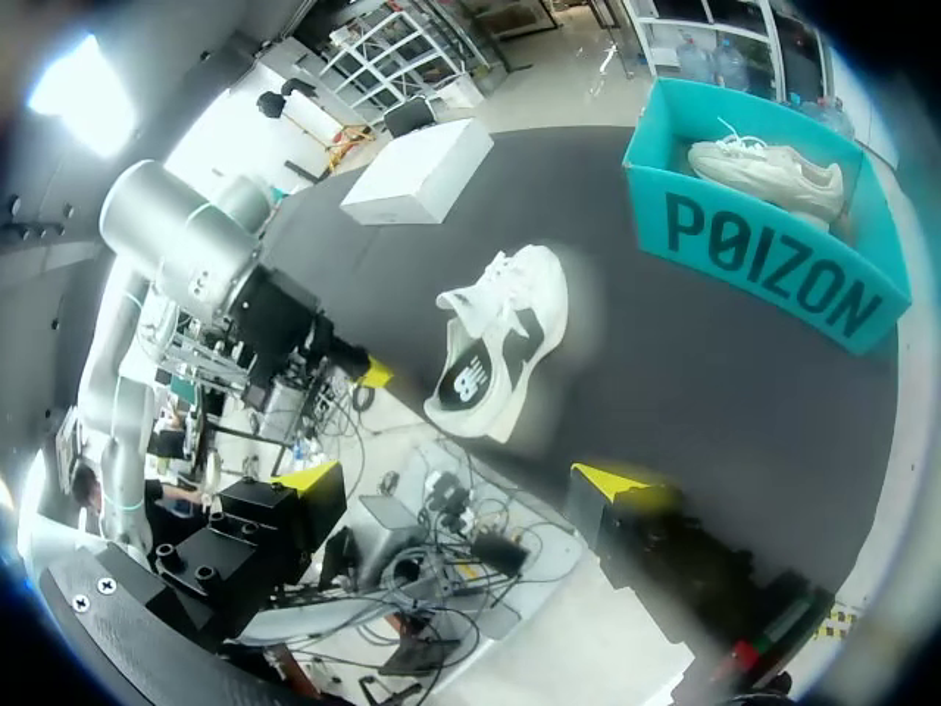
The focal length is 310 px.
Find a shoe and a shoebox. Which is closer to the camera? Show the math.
Shoe: pixel (510, 319), depth ~ 37.1 cm
Shoebox: pixel (674, 206), depth ~ 25.9 cm
Comparison: 25.9 < 37.1
Closer: shoebox
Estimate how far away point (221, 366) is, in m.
1.761
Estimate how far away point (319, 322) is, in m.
0.270
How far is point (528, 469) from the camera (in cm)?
37.5
